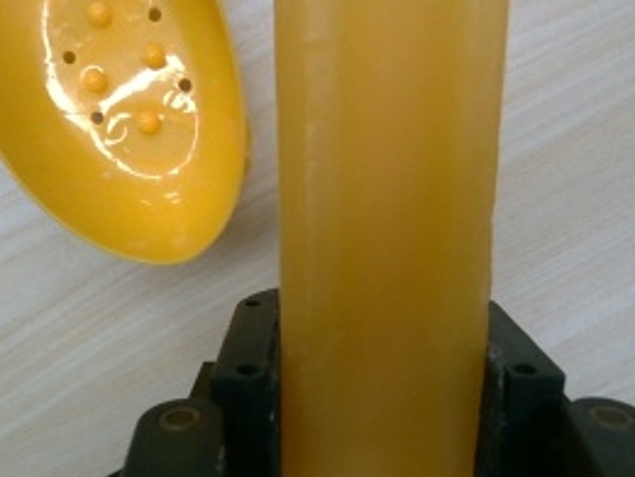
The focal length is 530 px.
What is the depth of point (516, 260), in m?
0.222
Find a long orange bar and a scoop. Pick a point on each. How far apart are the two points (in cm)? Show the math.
Long orange bar: at (389, 67), depth ≈ 6.7 cm
Scoop: at (98, 81), depth ≈ 17.3 cm
Difference in the image plane ≈ 9.1 cm
Depth difference = 17.3 - 6.7 = 10.6 cm
Distance = √(difference in the image plane² + depth difference²) = √(9.1² + 10.6²) = 14.0 cm
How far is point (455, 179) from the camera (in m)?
0.072
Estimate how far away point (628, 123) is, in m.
0.214
